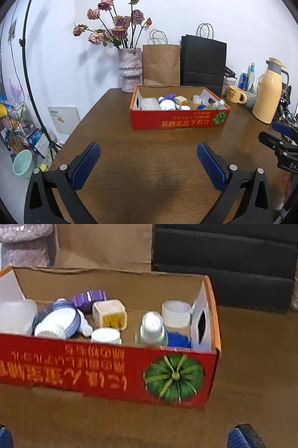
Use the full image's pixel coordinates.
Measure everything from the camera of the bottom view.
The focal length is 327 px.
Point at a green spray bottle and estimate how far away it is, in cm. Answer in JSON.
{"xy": [153, 330], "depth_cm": 27.4}
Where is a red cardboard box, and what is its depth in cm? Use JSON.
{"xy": [72, 368], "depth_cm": 32.6}
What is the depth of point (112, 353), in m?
0.31
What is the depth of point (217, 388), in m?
0.36
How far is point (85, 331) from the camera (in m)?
0.44
